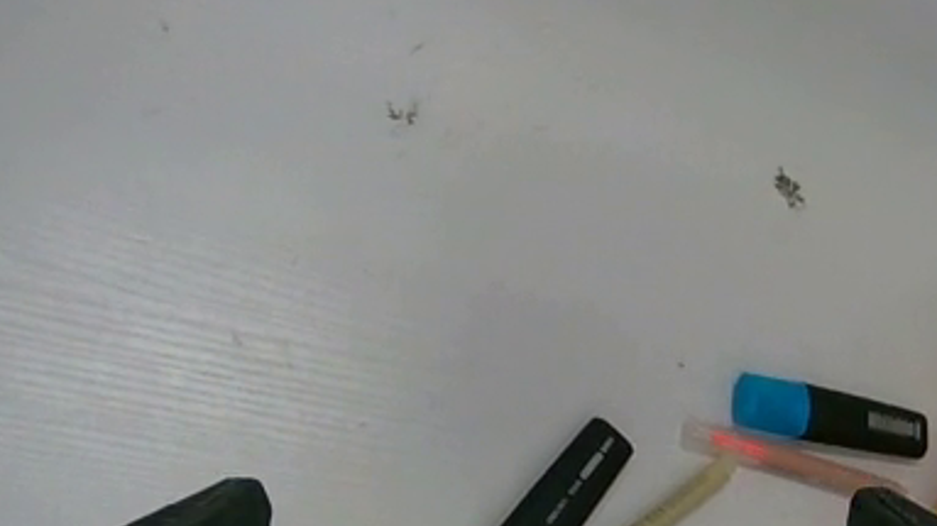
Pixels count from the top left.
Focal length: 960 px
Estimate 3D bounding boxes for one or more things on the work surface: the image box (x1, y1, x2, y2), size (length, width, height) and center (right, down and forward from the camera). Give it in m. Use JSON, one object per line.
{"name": "blue highlighter", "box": [731, 372, 927, 460], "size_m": [0.104, 0.025, 0.017], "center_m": [0.170, 0.073, 0.430]}

